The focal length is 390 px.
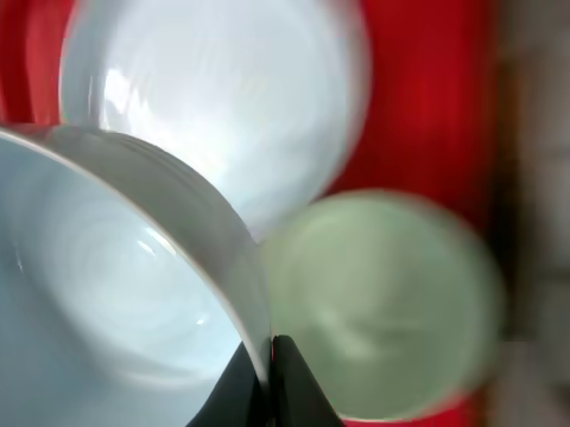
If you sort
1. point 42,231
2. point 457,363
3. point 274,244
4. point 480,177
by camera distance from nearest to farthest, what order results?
1. point 42,231
2. point 457,363
3. point 480,177
4. point 274,244

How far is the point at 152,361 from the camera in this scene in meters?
0.137

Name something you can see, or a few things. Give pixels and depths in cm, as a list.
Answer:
- light blue bowl (69, 273): 13.0 cm
- pale blue plate (247, 95): 23.9 cm
- mint green bowl (388, 298): 23.7 cm

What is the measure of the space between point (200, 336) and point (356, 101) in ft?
0.531

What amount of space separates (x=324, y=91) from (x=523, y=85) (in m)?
0.104

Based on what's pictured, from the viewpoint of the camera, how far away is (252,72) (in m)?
0.236

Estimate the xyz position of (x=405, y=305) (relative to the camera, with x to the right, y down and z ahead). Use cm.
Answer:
(7.2, 5.5, 23.5)

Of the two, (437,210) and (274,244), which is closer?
(437,210)

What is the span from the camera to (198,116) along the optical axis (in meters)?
0.247

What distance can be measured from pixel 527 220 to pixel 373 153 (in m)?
0.090

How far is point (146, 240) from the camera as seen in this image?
12.2 cm

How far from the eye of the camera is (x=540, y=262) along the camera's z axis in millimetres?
216

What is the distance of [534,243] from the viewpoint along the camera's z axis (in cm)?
21.6

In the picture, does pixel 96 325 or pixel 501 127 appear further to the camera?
pixel 501 127

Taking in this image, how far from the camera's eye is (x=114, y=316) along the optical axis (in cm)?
13.5

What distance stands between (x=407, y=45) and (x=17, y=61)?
0.265m

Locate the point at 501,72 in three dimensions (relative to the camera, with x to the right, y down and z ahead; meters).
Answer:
(0.115, -0.075, 0.209)

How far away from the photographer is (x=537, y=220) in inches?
8.43
